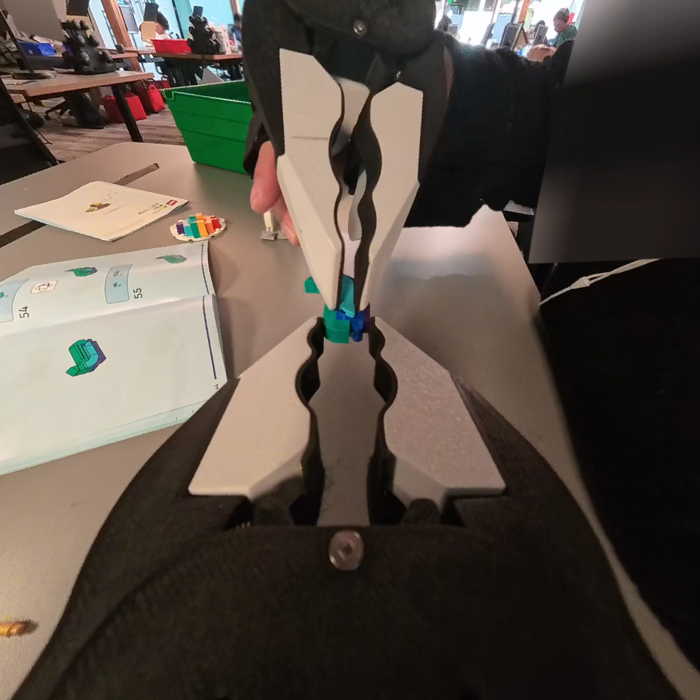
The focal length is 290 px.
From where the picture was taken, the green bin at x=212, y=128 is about 0.474 meters away.
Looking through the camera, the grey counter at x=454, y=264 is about 0.327 meters away.
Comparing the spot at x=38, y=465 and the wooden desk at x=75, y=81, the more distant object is the wooden desk at x=75, y=81.
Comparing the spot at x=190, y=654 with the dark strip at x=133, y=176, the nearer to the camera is the spot at x=190, y=654.
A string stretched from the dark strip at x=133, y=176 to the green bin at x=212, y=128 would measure 0.156 meters.
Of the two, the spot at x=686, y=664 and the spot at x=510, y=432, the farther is the spot at x=686, y=664.
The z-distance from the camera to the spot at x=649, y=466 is 0.137 meters.
